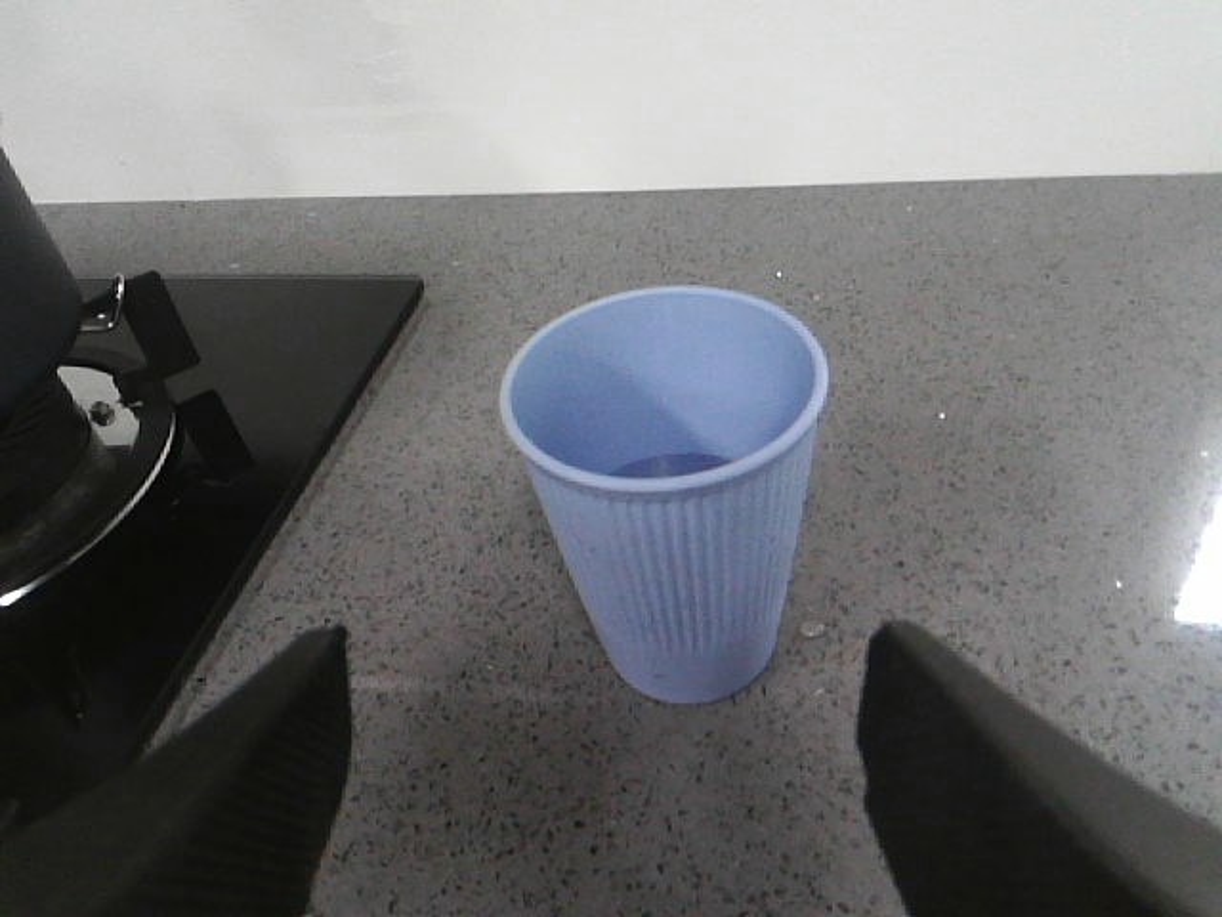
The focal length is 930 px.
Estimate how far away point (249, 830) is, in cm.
8.6
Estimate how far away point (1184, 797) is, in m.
0.25
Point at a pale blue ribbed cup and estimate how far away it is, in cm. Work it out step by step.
Pixel: (659, 409)
Edges: (611, 660), (684, 287)
Size in the image = √((684 − 611)² + (660 − 287)²) = 380 px
Actual size ≈ 11.4 cm
Distance = focal length × actual size ÷ size in the image = 930 × 11.4 ÷ 380 = 27.9 cm
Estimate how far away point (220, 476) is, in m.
0.39
